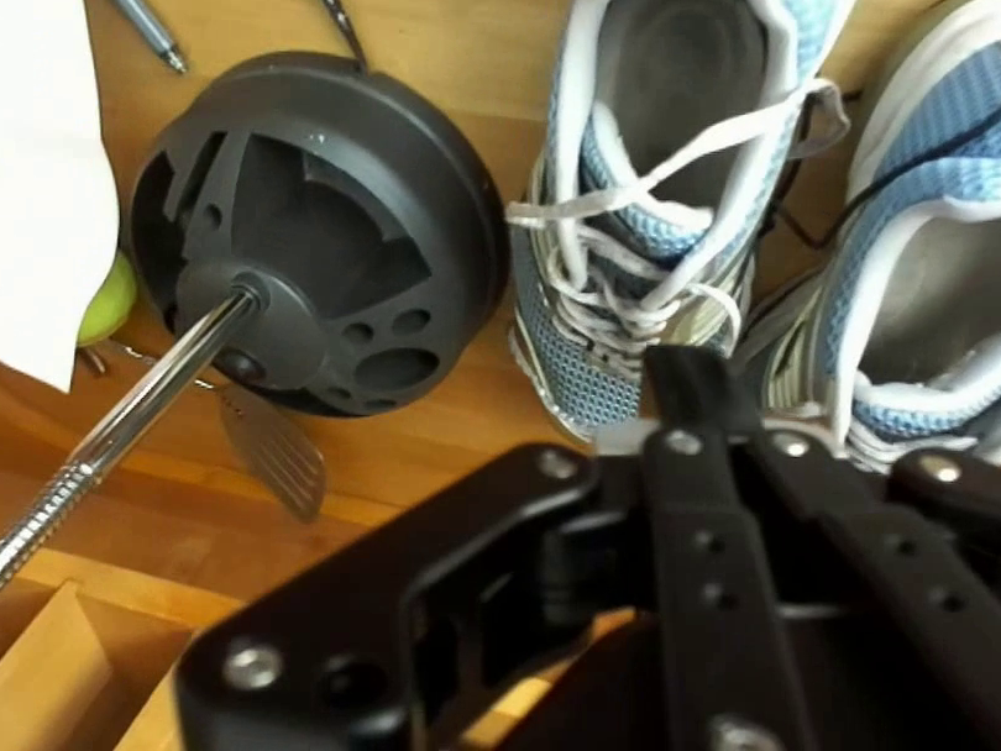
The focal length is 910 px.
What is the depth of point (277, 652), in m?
0.087
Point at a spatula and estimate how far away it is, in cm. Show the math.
Location: (276, 455)
Opposite edges: (214, 388), (324, 498)
Size in the image = √((324 - 214)² + (498 - 388)²) = 156 px
Actual size ≈ 9.7 cm
Distance = focal length · actual size / size in the image = 910 · 9.7 / 156 = 56.6 cm
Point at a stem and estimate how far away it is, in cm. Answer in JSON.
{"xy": [77, 479], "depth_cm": 28.4}
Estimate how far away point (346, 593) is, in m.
0.096
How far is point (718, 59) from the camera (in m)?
0.296
